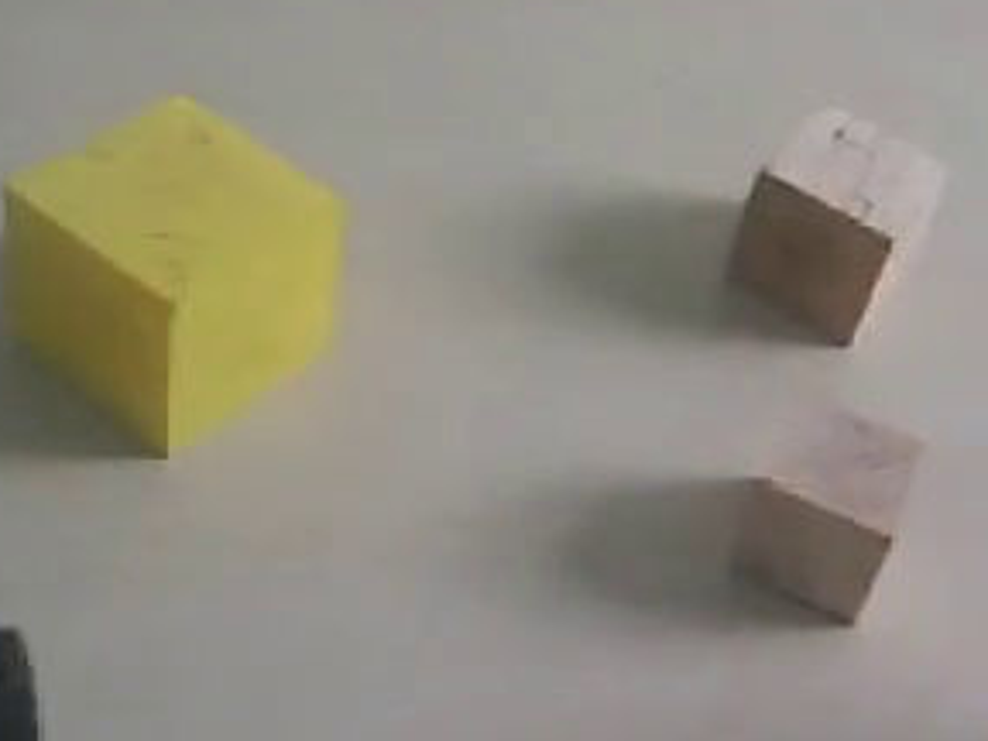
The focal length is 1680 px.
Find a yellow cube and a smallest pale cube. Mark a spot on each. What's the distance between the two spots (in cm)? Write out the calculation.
Yellow cube: at (173, 252), depth: about 42.4 cm
Smallest pale cube: at (821, 519), depth: about 44.4 cm
Gap across the image: about 17.8 cm
Depth gap = 44.4 - 42.4 = 2.0 cm
Distance = sqrt(gap across the image^2 + depth gap^2) = sqrt(17.8^2 + 2.0^2) = 17.9 cm
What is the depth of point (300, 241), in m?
0.447
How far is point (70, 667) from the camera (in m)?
0.404
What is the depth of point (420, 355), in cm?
49.9
